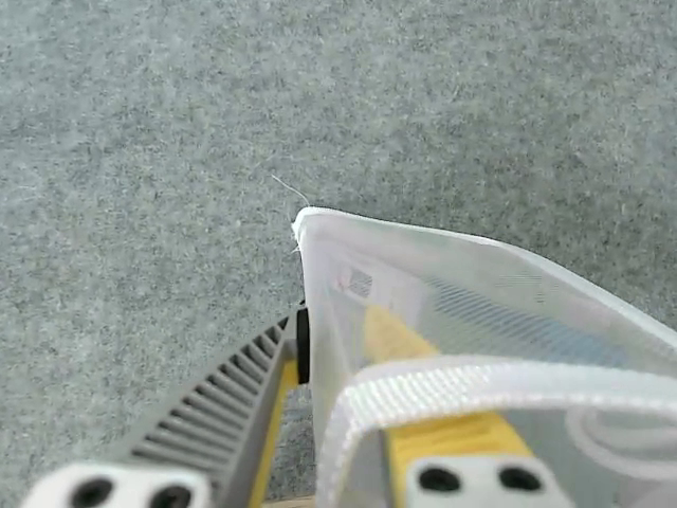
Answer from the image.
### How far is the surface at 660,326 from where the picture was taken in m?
0.289 metres

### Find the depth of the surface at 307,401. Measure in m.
0.272 metres

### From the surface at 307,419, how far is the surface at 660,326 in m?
0.218 metres

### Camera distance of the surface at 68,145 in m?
0.269 metres

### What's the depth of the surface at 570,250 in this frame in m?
0.294 metres

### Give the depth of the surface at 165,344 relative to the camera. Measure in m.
0.267 metres

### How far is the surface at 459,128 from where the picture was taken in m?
0.292 metres

